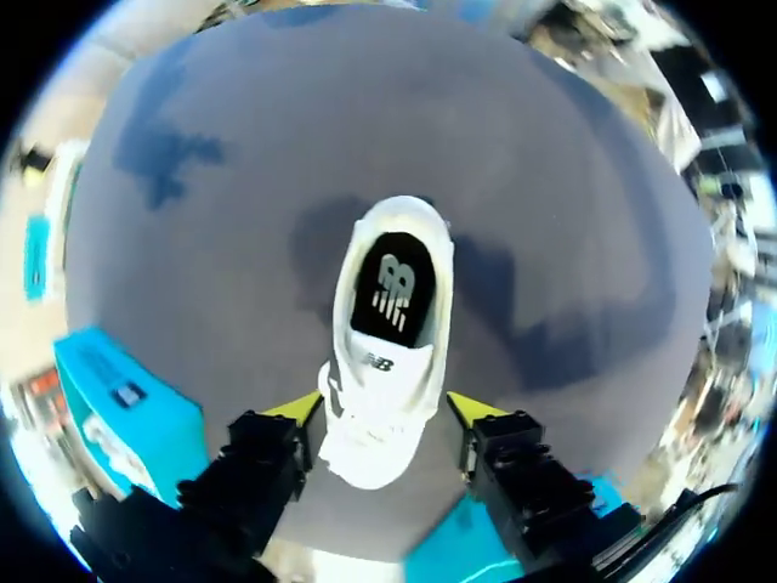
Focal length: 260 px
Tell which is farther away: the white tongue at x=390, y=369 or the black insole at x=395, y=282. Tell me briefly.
Looks like the black insole.
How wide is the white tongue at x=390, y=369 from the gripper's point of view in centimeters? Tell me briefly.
Close to 4.3 cm.
